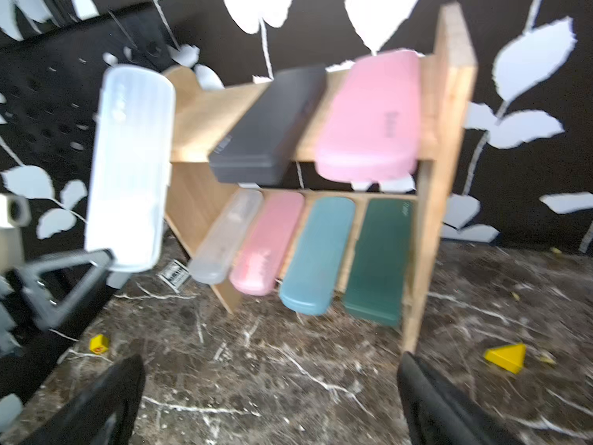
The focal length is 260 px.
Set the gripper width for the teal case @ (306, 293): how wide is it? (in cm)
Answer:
7.2
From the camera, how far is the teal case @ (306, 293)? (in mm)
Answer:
367
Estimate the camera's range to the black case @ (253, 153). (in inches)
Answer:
8.4
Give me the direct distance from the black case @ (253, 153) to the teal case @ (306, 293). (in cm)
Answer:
22.3
